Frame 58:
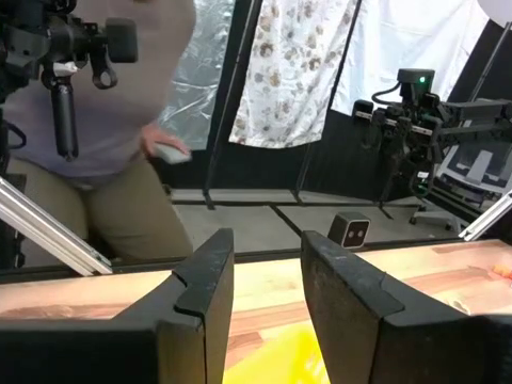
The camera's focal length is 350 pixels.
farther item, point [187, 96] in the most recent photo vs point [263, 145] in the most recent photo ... point [263, 145] in the most recent photo
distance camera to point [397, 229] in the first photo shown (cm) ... 264
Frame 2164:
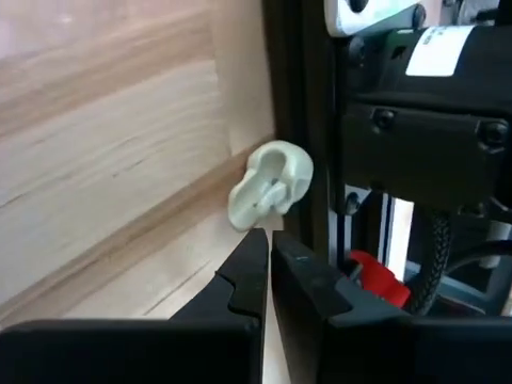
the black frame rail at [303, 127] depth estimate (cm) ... 11
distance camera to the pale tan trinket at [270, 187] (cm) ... 10
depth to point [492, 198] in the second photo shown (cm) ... 9
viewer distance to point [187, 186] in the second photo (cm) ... 9
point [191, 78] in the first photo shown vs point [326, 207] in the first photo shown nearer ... point [191, 78] in the first photo shown
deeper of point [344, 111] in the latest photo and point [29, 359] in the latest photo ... point [344, 111] in the latest photo
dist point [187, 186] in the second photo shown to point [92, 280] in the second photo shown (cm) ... 3
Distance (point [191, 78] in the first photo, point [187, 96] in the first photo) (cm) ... 10
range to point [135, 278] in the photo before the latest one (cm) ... 35
